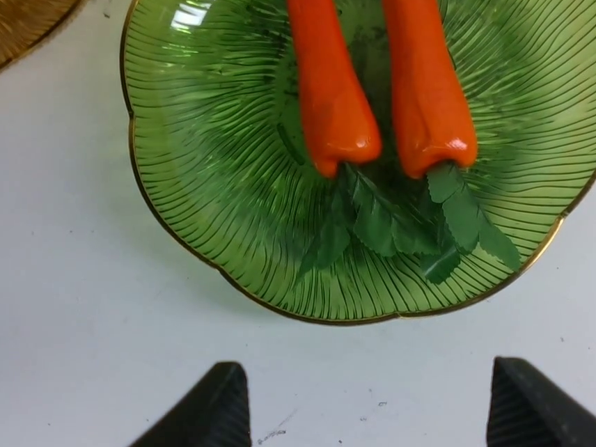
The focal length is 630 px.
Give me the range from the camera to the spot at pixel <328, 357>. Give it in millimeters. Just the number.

350

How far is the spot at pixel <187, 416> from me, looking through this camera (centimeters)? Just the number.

9.4

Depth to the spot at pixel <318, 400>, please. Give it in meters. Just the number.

0.349

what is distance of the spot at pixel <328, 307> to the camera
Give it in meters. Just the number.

0.318

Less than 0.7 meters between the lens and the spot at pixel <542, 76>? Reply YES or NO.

YES

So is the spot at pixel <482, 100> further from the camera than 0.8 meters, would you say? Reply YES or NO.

NO

